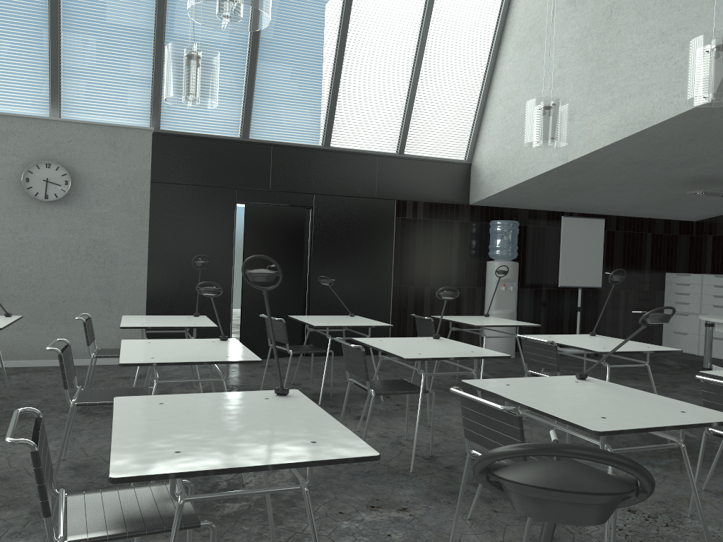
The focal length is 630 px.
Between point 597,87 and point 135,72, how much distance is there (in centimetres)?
478

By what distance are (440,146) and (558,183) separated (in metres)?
1.63

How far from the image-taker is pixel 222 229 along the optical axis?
7.19 metres

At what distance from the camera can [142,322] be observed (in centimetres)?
483

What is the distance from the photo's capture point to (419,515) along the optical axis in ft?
9.75

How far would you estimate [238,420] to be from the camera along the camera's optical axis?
2043 millimetres

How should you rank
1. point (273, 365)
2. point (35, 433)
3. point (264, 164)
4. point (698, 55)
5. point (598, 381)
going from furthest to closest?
point (264, 164), point (273, 365), point (698, 55), point (598, 381), point (35, 433)

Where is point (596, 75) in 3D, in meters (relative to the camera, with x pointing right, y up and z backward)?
(2.33, 1.93, -6.19)

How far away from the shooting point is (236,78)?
7021 millimetres

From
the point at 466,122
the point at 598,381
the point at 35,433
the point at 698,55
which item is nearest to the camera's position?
the point at 35,433

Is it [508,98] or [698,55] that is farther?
[508,98]

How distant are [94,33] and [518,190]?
501cm

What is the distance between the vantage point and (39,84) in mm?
6438

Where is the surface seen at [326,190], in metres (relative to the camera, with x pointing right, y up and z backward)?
(-0.42, 0.98, -7.61)

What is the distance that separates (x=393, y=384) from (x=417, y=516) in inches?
43.5

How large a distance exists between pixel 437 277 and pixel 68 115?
470 cm

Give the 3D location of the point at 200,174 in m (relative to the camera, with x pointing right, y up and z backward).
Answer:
(-1.82, 1.09, -7.08)

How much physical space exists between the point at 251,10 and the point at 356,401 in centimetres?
333

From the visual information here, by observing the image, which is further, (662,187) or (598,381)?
(662,187)

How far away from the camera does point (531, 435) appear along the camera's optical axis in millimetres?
4426

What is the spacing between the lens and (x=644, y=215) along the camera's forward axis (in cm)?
925

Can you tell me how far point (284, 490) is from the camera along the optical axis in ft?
5.89
